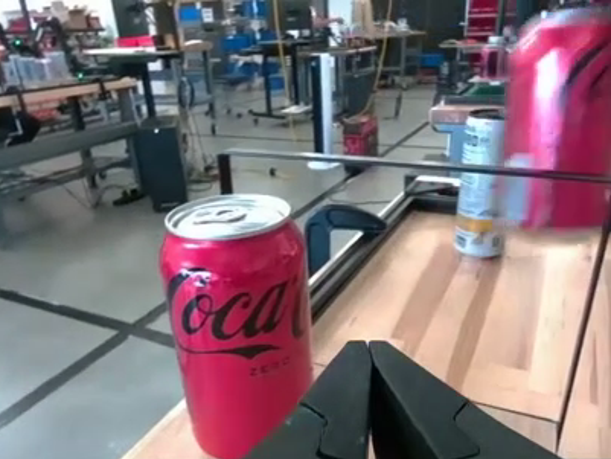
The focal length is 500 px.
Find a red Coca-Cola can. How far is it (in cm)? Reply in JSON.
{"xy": [232, 256], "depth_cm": 19.5}
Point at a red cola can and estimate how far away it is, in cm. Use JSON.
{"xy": [570, 63], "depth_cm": 25.9}
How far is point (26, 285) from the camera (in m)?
2.525
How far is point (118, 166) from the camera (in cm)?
371.2
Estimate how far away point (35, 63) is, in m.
2.985
